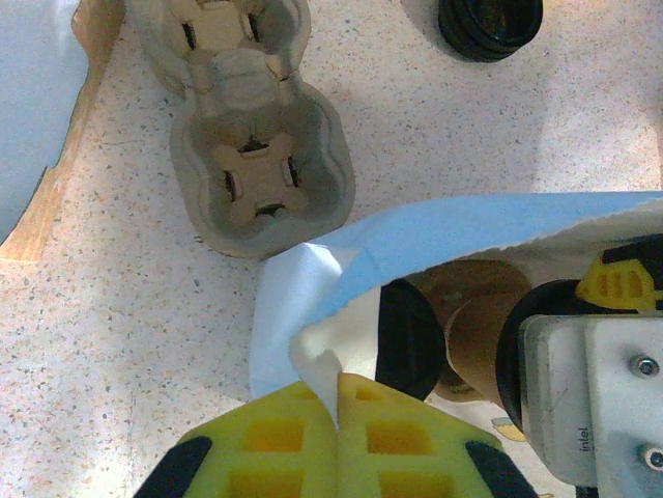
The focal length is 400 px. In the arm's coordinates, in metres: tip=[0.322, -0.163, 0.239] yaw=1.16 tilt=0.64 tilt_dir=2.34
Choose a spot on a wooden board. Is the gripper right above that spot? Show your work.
Wooden board: at (60, 167)
Spot straight below the gripper: (258, 325)
Error right in the image ≈ -0.136 m
Error up in the image ≈ 0.108 m
Image right, in the arm's axes = (cos(yaw), sin(yaw)) = (cos(1.16), sin(1.16)) = (0.399, 0.917)
Image up, in the arm's axes = (-sin(yaw), cos(yaw)) = (-0.917, 0.399)
Move = error right · image right + error up · image up = -0.136 · (0.399, 0.917) + 0.108 · (-0.917, 0.399) = (-0.153, -0.082) m
New position = tip + move = (0.322, -0.163) + (-0.153, -0.082) = (0.169, -0.245) m
Length of the move = √((-0.153)² + (-0.082)²) = 0.174 m
Lined up (within 0.02 m)? 0.174 ≥ 0.02, so no
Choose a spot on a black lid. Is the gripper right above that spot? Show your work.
Black lid: at (410, 337)
Spot straight below the gripper: (258, 325)
Error right in the image ≈ 0.077 m
Error up in the image ≈ 0.000 m
Image right, in the arm's axes = (cos(yaw), sin(yaw)) = (cos(1.16), sin(1.16)) = (0.399, 0.917)
Image up, in the arm's axes = (-sin(yaw), cos(yaw)) = (-0.917, 0.399)
Move = error right · image right + error up · image up = 0.077 · (0.399, 0.917) + 0.000 · (-0.917, 0.399) = (0.031, 0.071) m
New position = tip + move = (0.322, -0.163) + (0.031, 0.071) = (0.353, -0.092) m
Length of the move = √(0.031² + 0.071²) = 0.077 m
Lined up (within 0.02 m)? 0.077 ≥ 0.02, so no
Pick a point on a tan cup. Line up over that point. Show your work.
Tan cup: at (478, 306)
Spot straight below the gripper: (258, 325)
Error right in the image ≈ 0.133 m
Error up in the image ≈ 0.017 m
Image right, in the arm's axes = (cos(yaw), sin(yaw)) = (cos(1.16), sin(1.16)) = (0.399, 0.917)
Image up, in the arm's axes = (-sin(yaw), cos(yaw)) = (-0.917, 0.399)
Move = error right · image right + error up · image up = 0.133 · (0.399, 0.917) + 0.017 · (-0.917, 0.399) = (0.037, 0.129) m
New position = tip + move = (0.322, -0.163) + (0.037, 0.129) = (0.359, -0.034) m
Length of the move = √(0.037² + 0.129²) = 0.134 m
Already lined up (within 0.02 m)? 0.134 ≥ 0.02, so no
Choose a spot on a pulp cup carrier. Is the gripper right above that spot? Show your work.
Pulp cup carrier: at (258, 175)
Spot straight below the gripper: (258, 325)
Error right in the image ≈ -0.006 m
Error up in the image ≈ 0.106 m
Image right, in the arm's axes = (cos(yaw), sin(yaw)) = (cos(1.16), sin(1.16)) = (0.399, 0.917)
Image up, in the arm's axes = (-sin(yaw), cos(yaw)) = (-0.917, 0.399)
Move = error right · image right + error up · image up = -0.006 · (0.399, 0.917) + 0.106 · (-0.917, 0.399) = (-0.100, 0.037) m
New position = tip + move = (0.322, -0.163) + (-0.100, 0.037) = (0.222, -0.126) m
Length of the move = √((-0.100)² + 0.037²) = 0.107 m
Lined up (within 0.02 m)? 0.107 ≥ 0.02, so no
